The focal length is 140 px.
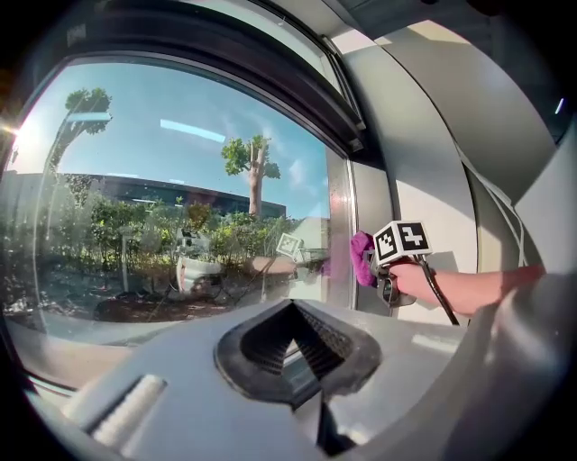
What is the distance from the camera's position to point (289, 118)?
11.93 inches

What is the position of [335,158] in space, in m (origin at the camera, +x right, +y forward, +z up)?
(0.164, 0.456, 0.276)

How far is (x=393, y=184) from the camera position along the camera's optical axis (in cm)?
37.6

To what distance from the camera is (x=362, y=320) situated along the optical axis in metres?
0.066

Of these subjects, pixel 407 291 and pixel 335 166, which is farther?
pixel 335 166

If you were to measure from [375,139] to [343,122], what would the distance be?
16.5 cm

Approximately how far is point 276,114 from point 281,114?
0.056 feet

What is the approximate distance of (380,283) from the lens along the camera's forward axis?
25.6cm

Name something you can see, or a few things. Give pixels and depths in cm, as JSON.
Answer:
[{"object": "cloth", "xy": [358, 256], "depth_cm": 36.1}]

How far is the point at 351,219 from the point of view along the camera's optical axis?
0.457m

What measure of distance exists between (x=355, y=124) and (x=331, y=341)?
0.578 m

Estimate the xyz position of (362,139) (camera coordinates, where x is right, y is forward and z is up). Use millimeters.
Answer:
(251, 394, 329)

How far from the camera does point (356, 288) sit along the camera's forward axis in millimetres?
440

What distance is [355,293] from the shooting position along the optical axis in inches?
17.46

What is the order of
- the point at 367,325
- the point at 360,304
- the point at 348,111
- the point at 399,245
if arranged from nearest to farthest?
the point at 367,325
the point at 399,245
the point at 348,111
the point at 360,304

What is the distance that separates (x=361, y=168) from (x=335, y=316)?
19.97 inches

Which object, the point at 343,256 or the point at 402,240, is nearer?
the point at 402,240

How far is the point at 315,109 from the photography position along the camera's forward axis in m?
0.300
